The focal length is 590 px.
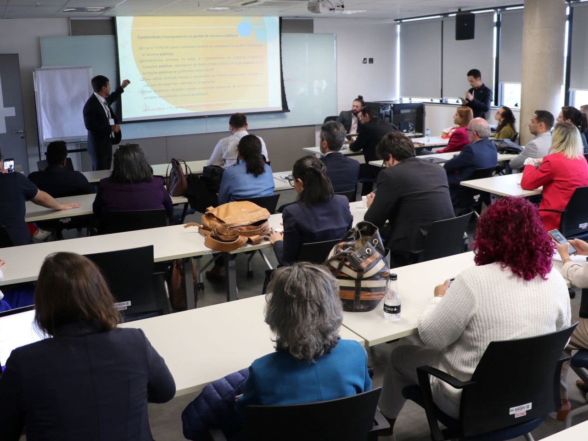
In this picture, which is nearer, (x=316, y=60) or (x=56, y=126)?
(x=56, y=126)

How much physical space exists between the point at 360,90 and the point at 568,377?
919 cm

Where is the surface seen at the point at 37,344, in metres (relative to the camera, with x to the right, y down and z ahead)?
(-0.70, 0.34, 1.60)

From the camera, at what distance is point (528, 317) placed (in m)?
2.20

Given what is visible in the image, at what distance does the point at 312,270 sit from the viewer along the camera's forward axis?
5.99 ft

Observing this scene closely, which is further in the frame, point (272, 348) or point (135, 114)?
point (135, 114)

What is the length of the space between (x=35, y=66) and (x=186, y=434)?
329 inches

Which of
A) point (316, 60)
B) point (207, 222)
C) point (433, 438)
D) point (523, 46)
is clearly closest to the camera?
point (433, 438)

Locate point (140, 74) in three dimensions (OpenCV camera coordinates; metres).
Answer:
(-2.45, -2.34, 9.44)

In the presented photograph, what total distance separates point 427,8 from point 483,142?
186 inches

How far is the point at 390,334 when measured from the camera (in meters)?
2.40

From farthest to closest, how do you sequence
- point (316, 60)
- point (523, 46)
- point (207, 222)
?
point (316, 60), point (523, 46), point (207, 222)

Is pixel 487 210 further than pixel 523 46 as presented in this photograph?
No

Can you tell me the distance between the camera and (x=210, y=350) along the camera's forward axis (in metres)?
2.29

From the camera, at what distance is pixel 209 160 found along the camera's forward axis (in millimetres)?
6460

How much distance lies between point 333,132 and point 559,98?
452cm

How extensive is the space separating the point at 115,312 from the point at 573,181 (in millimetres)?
4082

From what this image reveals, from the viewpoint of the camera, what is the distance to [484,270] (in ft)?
7.28

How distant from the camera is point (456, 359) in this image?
231 cm

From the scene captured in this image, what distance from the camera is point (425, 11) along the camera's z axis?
1045cm

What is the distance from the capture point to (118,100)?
30.8 feet

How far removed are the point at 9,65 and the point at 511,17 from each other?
7973 millimetres

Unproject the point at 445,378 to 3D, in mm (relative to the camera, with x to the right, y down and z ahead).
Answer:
(540, 565, 2149)
